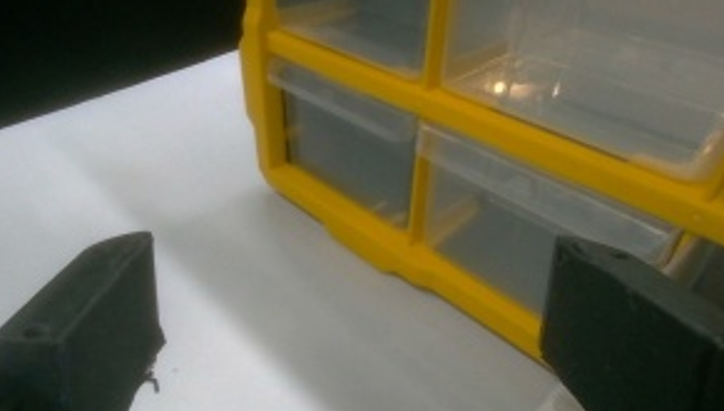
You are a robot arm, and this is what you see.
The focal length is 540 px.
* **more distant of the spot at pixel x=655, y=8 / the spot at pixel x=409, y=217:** The spot at pixel x=409, y=217.
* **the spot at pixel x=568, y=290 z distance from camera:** 0.096 meters.
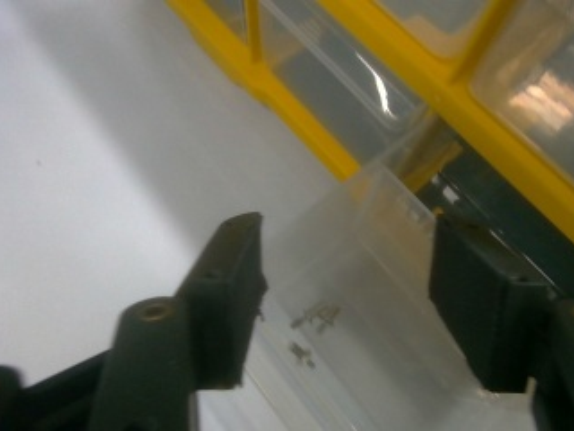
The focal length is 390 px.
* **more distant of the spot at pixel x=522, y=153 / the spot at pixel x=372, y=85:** The spot at pixel x=372, y=85.
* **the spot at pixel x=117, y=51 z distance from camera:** 0.283 meters.
